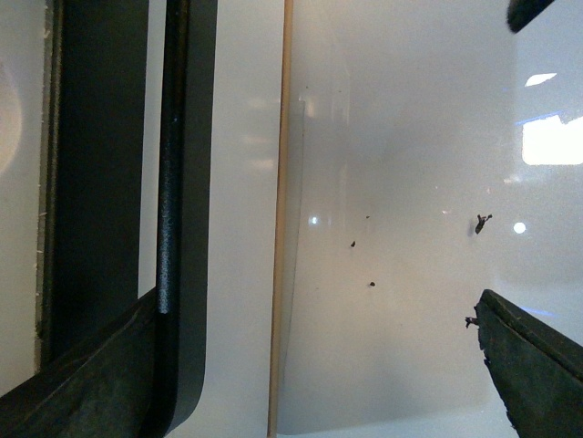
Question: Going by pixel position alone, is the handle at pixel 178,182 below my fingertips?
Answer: No.

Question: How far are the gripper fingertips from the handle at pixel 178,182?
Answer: Approx. 0.050 metres.

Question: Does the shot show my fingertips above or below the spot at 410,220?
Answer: Below.

